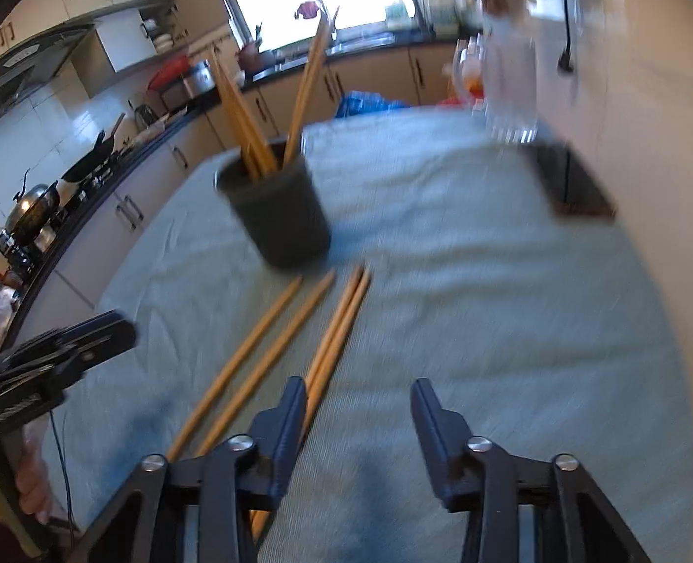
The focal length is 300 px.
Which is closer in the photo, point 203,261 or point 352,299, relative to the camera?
point 352,299

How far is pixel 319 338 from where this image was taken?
21.8cm

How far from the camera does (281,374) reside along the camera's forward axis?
0.675 feet

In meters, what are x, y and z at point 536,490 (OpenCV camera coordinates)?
(0.051, 0.055, 0.055)

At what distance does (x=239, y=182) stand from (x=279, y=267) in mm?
88

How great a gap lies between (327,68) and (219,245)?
1235 millimetres

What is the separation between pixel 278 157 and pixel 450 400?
23.6 centimetres

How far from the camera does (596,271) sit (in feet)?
0.603

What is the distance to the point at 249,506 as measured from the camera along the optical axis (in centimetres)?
6.1

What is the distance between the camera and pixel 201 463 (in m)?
0.069

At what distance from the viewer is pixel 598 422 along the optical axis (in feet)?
0.388

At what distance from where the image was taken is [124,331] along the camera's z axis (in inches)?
5.86

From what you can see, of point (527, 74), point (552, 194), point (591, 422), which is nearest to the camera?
point (591, 422)

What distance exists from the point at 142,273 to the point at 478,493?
1.510 ft

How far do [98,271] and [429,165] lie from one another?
1111mm

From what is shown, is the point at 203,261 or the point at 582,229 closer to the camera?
the point at 582,229

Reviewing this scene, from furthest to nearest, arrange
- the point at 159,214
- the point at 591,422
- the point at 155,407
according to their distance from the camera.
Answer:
the point at 159,214, the point at 155,407, the point at 591,422

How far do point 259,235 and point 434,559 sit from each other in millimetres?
260

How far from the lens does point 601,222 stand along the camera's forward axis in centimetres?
21.3

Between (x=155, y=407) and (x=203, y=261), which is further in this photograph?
(x=203, y=261)

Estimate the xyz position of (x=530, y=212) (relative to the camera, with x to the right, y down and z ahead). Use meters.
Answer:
(0.173, -0.069, 0.245)

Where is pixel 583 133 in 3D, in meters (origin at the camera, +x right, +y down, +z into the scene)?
(0.461, -0.309, 0.408)

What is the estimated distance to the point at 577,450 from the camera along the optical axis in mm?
114
